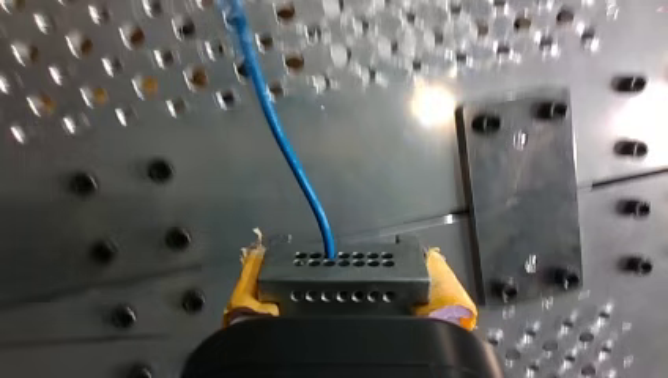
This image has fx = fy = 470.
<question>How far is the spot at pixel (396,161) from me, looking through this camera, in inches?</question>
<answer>8.3</answer>
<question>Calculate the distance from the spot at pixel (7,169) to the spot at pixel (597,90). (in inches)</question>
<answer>10.0</answer>
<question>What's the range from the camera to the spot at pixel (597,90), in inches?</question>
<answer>8.5</answer>
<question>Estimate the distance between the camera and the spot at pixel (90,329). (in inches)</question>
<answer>8.1</answer>
